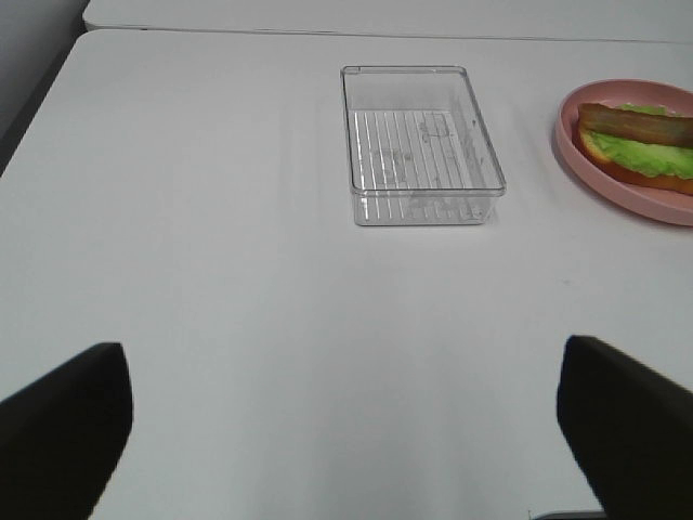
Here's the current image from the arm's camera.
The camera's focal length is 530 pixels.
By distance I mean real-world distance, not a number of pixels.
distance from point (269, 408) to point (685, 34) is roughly 0.733 m
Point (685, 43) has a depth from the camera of 0.705 m.
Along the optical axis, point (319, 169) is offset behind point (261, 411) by 0.160 m.
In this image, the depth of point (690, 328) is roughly 0.421 m.
